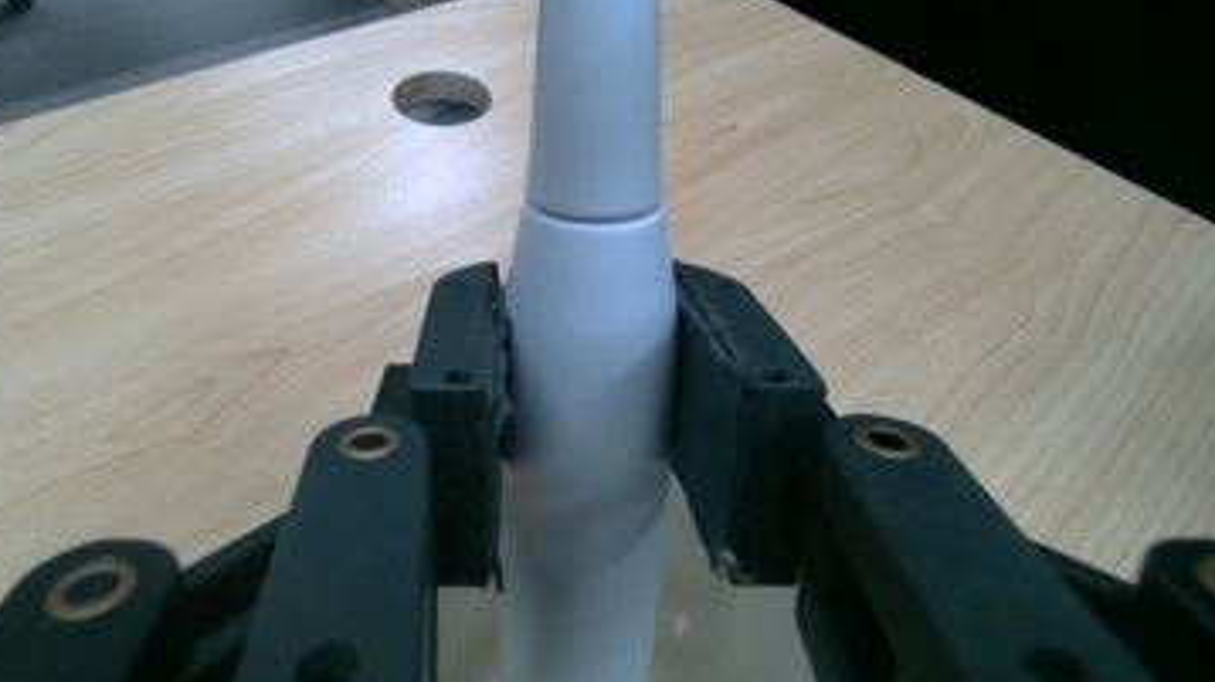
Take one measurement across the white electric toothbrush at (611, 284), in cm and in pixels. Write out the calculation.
Real size ≈ 2.1 cm
Edge pixels: (507, 283), (673, 286)
Size in the image = √((673 − 507)² + (286 − 283)²) = 166 px
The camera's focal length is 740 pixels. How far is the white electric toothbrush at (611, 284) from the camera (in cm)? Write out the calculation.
Depth = focal length × real size ÷ size in the image = 740 × 2.1 ÷ 166 = 9.4 cm
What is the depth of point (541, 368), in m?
0.093
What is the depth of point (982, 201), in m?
0.337
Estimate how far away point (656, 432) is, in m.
0.096
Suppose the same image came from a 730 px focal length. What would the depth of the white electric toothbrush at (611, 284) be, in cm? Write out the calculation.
Depth = focal length × real size ÷ size in the image = 730 × 2.1 ÷ 166 = 9.2 cm
